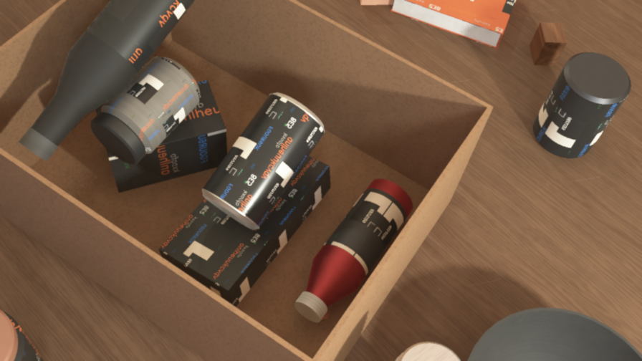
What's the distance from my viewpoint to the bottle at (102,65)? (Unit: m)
0.650 meters
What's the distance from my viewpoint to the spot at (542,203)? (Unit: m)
0.823 meters
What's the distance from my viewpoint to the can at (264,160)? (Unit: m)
0.671 meters
